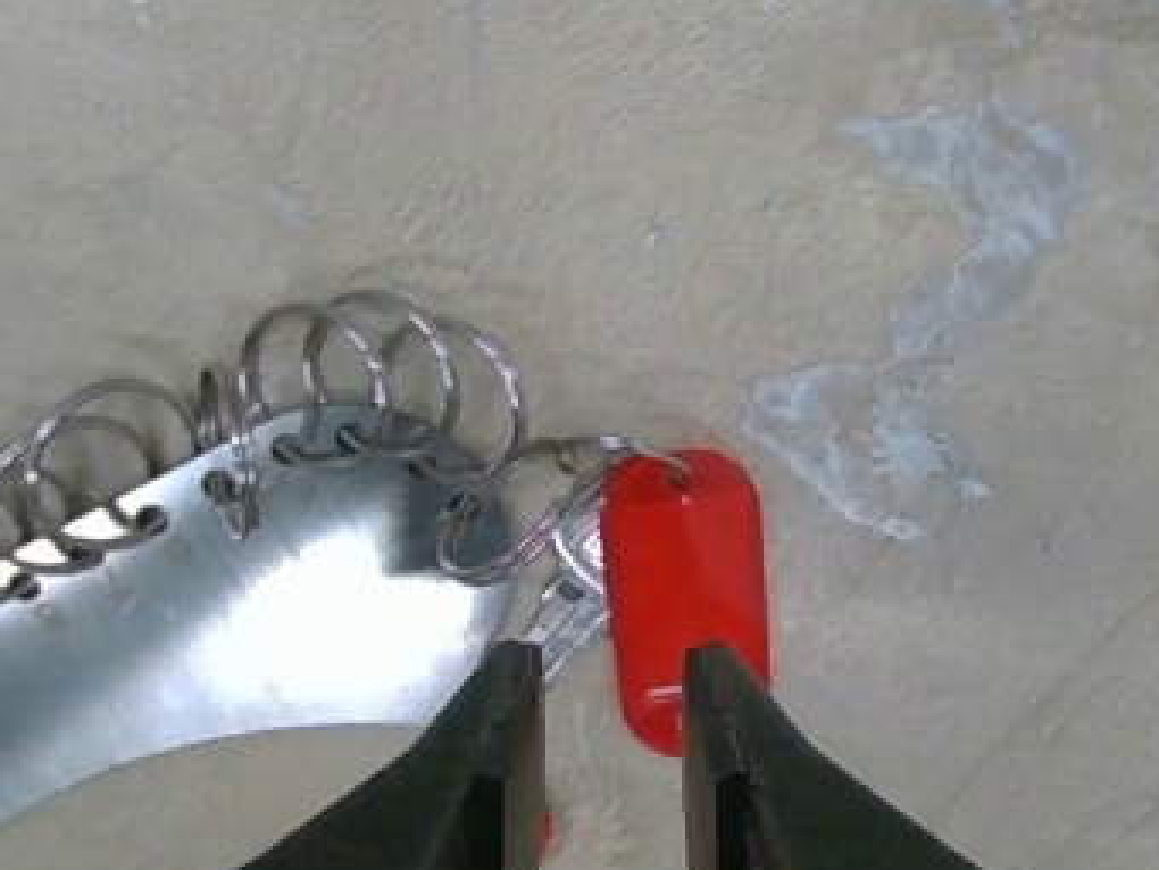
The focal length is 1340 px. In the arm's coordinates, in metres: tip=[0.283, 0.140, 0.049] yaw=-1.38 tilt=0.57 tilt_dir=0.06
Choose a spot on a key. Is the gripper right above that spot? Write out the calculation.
Key: at (690, 574)
Going straight down, the gripper lands at: (593, 565)
Offset right in the image ≈ 0.012 m
Offset up in the image ≈ -0.001 m
Image right, in the arm's axes = (cos(yaw), sin(yaw)) = (cos(-1.38), sin(-1.38)) = (0.190, -0.982)
Image up, in the arm's axes = (-sin(yaw), cos(yaw)) = (0.982, 0.190)
Move = offset right * image right + offset up * image up = 0.012 * (0.190, -0.982) + (-0.001) * (0.982, 0.190) = (0.001, -0.012) m
Goal = tip + move = (0.283, 0.140) + (0.001, -0.012) = (0.284, 0.128) m
Distance to move = sqrt(0.001^2 + (-0.012)^2) = 0.012 m
Lined up (within 0.02 m)? 0.012 < 0.02, so yes
